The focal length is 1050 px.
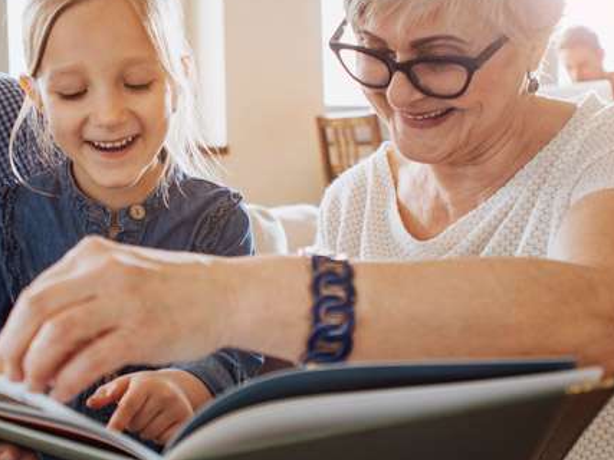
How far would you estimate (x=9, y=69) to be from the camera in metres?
4.17

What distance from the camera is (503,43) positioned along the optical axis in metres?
1.04

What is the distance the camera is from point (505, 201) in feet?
3.63

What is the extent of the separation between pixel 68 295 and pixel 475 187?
60cm

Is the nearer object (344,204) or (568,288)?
(568,288)

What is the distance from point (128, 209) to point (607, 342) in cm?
74

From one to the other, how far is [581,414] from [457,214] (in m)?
0.51

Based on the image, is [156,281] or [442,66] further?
[442,66]

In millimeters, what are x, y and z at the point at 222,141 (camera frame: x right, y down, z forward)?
(-399, -414, 4912)

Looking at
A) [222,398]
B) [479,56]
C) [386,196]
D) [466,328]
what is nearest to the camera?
[222,398]

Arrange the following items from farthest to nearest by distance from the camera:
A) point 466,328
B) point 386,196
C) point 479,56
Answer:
point 386,196 > point 479,56 > point 466,328

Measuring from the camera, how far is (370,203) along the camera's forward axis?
1258 millimetres

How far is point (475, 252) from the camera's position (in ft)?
3.68

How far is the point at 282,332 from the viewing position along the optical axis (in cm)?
71

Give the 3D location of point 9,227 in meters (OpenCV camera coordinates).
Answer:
(-0.39, 0.00, 1.35)

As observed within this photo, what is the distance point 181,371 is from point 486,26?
1.56 feet

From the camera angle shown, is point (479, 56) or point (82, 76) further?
point (82, 76)

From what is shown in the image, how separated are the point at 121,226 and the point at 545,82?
579 millimetres

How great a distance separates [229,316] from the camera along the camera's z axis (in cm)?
70

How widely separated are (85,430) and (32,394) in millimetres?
55

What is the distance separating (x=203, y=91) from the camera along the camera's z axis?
195 inches

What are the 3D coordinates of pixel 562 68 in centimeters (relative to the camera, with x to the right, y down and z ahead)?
(146, -93, 616)

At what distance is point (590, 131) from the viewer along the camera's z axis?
1.06 m
